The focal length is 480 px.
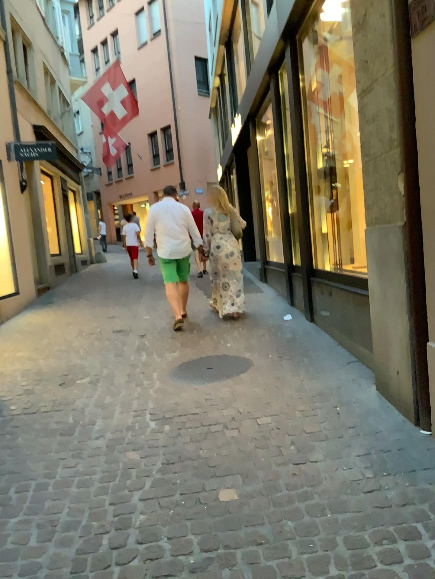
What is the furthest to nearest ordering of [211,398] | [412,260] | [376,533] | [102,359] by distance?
[102,359], [211,398], [412,260], [376,533]

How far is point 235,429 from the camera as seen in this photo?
9.64 feet

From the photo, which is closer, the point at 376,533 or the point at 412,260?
the point at 376,533

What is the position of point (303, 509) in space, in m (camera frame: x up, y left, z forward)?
(-0.98, -0.38, 2.10)

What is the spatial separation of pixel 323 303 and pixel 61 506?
132 inches

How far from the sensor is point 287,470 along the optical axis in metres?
2.41

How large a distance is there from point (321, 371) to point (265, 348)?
87cm

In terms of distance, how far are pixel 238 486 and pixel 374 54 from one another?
2.49 metres

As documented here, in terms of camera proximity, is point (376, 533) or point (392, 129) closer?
point (376, 533)

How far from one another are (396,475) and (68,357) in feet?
11.4

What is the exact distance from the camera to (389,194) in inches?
107

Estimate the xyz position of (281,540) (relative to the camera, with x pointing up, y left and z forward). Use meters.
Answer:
(-1.03, -0.26, 1.93)

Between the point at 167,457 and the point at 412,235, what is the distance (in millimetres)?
1796

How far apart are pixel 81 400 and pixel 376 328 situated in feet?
7.24

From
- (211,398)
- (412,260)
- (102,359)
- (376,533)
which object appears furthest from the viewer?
(102,359)

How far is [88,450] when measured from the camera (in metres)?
2.87

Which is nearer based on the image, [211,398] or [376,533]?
[376,533]

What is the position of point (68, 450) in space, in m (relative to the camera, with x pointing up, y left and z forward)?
(-1.00, 0.89, 2.89)

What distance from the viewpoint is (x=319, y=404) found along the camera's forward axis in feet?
10.3

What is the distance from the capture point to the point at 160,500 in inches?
90.4

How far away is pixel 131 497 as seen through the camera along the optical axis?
2.35 meters

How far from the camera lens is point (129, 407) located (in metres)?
3.48

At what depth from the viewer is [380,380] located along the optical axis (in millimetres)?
3096
